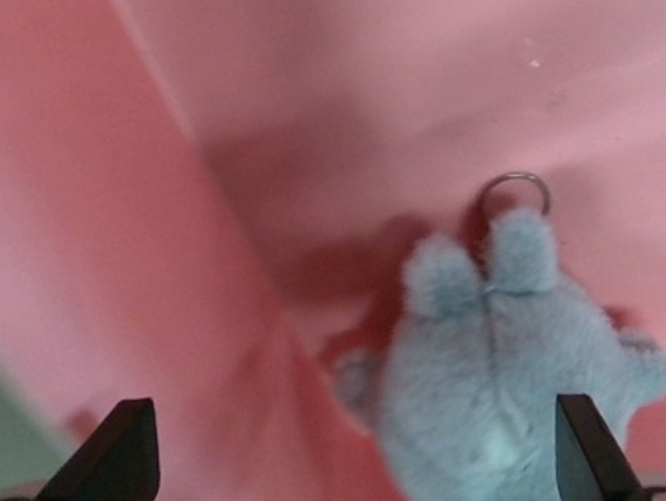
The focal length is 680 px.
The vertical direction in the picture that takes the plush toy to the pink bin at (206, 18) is up.
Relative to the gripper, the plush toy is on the right.
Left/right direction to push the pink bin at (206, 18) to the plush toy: right.
